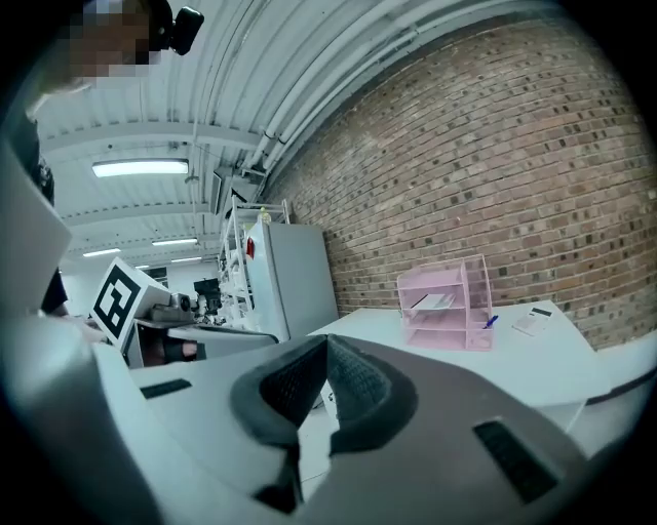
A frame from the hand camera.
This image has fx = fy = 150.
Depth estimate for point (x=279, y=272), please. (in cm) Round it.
100 centimeters
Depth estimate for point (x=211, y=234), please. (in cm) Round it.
371 centimeters
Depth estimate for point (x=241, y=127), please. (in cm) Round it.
135 centimeters
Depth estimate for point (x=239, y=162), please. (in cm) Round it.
186 centimeters
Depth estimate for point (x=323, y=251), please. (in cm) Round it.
130 centimeters
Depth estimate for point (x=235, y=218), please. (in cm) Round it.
134 centimeters
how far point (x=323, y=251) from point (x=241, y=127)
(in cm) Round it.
177 centimeters
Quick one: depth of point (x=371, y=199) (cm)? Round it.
101 centimeters
